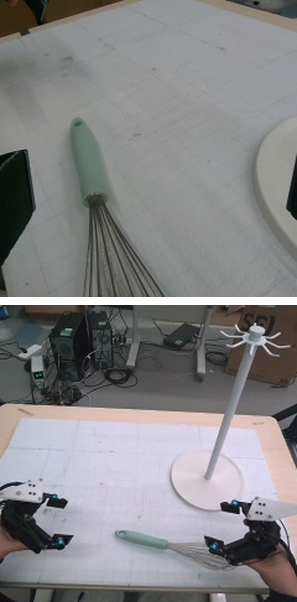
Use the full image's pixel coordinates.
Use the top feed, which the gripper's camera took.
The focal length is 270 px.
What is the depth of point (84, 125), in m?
0.289
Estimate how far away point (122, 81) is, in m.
0.384
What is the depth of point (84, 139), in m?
0.268
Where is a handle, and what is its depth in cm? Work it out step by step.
Pixel: (87, 162)
Opposite edges: (73, 161), (100, 155)
Size in pixels = sqrt((100 - 73)^2 + (161 - 155)^2) = 28 px
Physical size: about 2.7 cm
Depth = focal length * physical size / size in pixels = 270 * 2.7 / 28 = 26.0 cm
